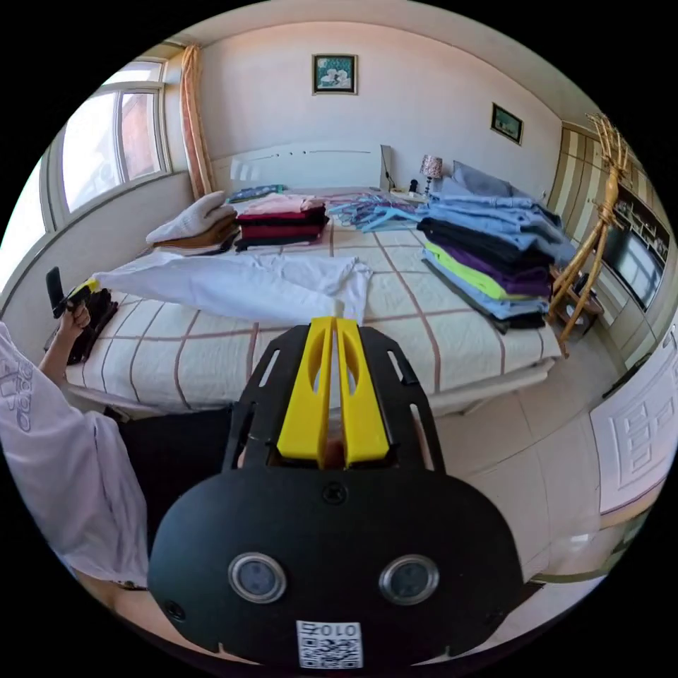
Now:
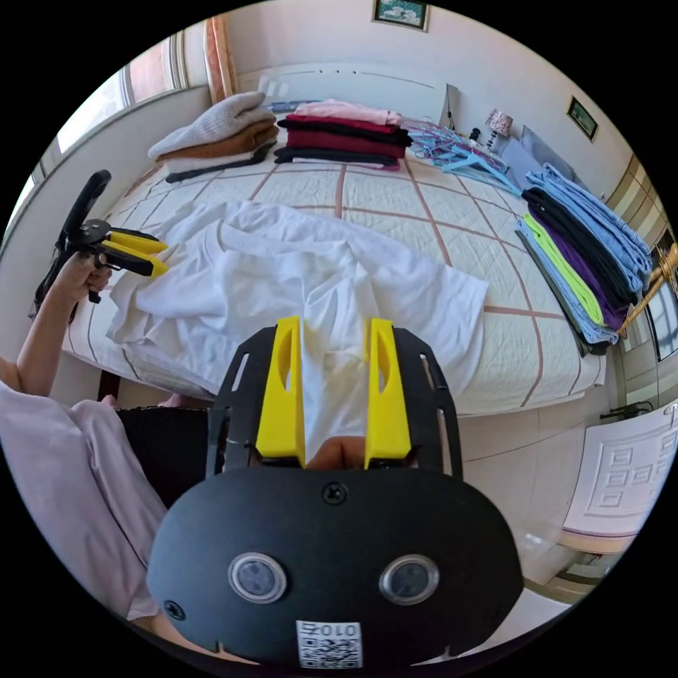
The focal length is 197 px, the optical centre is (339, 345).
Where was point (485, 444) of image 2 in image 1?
[468, 461]
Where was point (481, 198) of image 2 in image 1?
[391, 244]
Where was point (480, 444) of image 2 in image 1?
[462, 462]
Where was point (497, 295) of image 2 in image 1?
[381, 310]
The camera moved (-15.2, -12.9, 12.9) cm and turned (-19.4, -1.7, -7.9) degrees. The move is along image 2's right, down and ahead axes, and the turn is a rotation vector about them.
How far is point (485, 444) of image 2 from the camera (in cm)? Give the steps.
Same point in image 1: (468, 461)
Lens distortion: too large to triangulate
Depth by eye ~ 78.2 cm
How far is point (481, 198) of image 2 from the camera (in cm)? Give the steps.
Same point in image 1: (391, 244)
Lens distortion: too large to triangulate
Depth by eye ~ 43.1 cm
